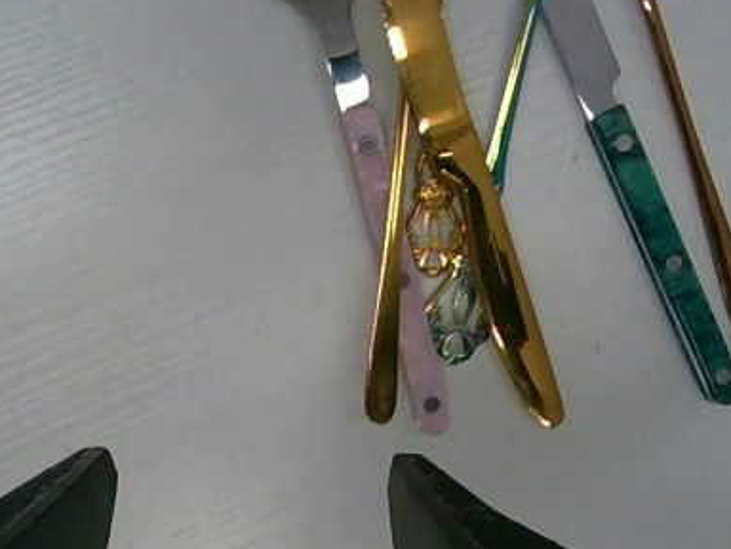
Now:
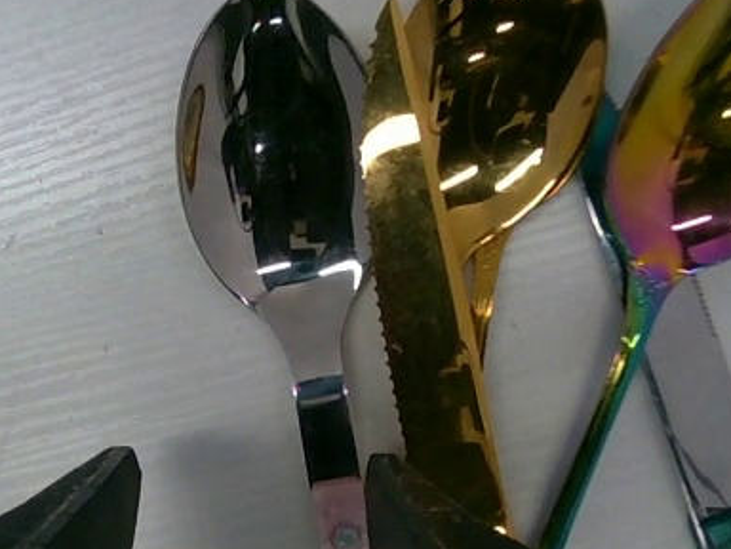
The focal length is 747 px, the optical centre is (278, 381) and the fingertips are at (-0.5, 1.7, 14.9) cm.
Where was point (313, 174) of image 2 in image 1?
out of view
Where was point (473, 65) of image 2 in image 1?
out of view
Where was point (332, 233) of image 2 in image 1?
out of view
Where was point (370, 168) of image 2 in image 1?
out of view
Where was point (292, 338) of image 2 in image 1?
[318, 15]
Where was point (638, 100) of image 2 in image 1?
out of view
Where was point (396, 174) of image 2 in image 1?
out of view
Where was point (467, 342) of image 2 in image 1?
[436, 13]
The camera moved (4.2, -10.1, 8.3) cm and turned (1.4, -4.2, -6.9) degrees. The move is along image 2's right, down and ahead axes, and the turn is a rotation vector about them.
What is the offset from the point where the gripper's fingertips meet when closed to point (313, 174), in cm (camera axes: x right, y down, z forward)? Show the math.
In image 1: out of view, so can't triangulate
Depth by eye: about 13.5 cm
Right of the camera = (x - centre x) * depth / focal length = (313 - 278) * 13.5 / 747 = 0.6 cm
Down from the camera = (y - centre y) * depth / focal length = (174 - 381) * 13.5 / 747 = -3.7 cm
From the fingertips = (right, down, depth) - fingertips = (0.6, -3.7, 13.5) - (-0.5, 1.7, 14.9) = (1.1, -5.4, -1.4) cm
Would closing now pinch that exact spot? no
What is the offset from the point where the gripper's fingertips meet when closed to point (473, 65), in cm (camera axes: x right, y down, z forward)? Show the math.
In image 1: out of view, so can't triangulate
Depth by eye: about 13.0 cm
Right of the camera = (x - centre x) * depth / focal length = (473 - 278) * 13.0 / 747 = 3.4 cm
Down from the camera = (y - centre y) * depth / focal length = (65 - 381) * 13.0 / 747 = -5.5 cm
From the fingertips = (right, down, depth) - fingertips = (3.4, -5.5, 13.0) - (-0.5, 1.7, 14.9) = (3.9, -7.2, -1.9) cm
Would closing now pinch that exact spot? no
